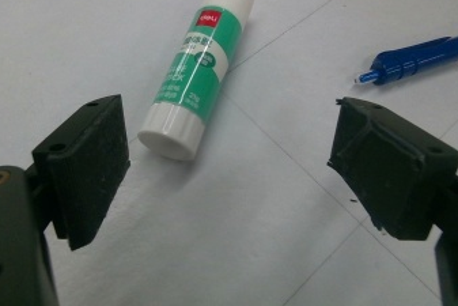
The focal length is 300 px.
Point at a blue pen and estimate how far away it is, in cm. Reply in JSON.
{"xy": [426, 52], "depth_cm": 14.3}
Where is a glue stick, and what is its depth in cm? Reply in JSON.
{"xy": [197, 67], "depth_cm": 12.6}
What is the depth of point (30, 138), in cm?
14.0
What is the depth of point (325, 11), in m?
0.17
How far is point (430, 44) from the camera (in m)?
0.15
